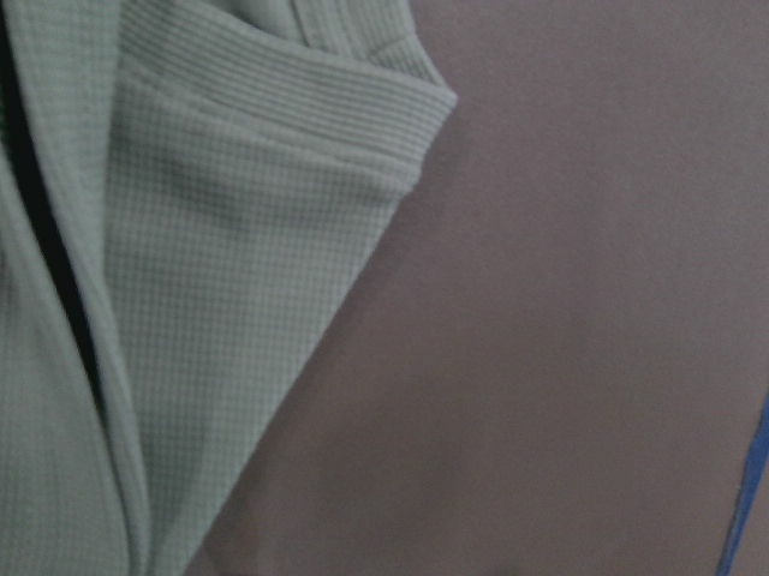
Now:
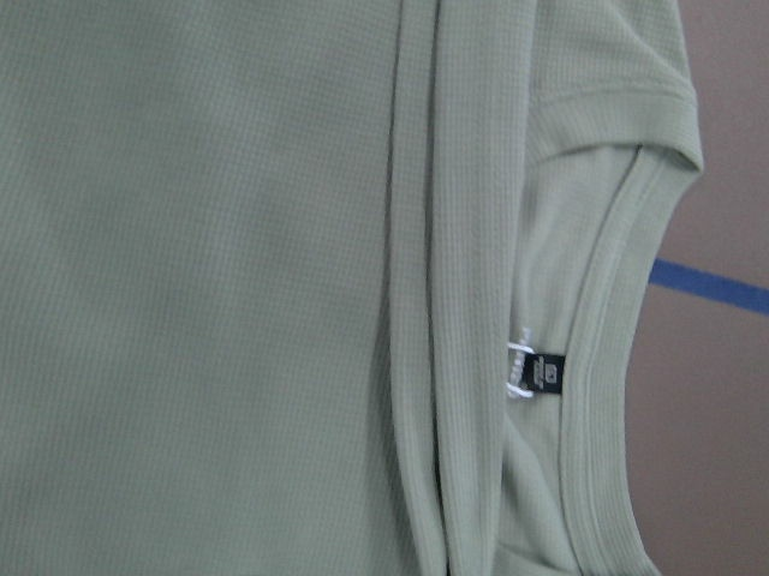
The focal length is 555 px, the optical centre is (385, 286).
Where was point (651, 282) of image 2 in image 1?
out of view
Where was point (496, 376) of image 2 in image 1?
out of view
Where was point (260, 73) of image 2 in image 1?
out of view
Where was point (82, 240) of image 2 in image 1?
out of view
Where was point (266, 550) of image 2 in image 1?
out of view
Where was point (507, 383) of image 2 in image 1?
out of view
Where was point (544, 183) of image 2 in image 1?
out of view
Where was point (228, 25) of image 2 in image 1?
out of view
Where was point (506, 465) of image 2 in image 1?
out of view
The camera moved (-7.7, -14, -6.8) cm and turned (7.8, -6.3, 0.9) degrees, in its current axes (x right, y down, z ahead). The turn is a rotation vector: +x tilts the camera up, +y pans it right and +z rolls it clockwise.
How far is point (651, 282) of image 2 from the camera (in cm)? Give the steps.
In image 1: out of view, so can't triangulate
Depth by eye ≈ 21.0 cm
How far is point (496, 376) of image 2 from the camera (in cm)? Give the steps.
In image 1: out of view, so can't triangulate
Depth by eye ≈ 19.1 cm
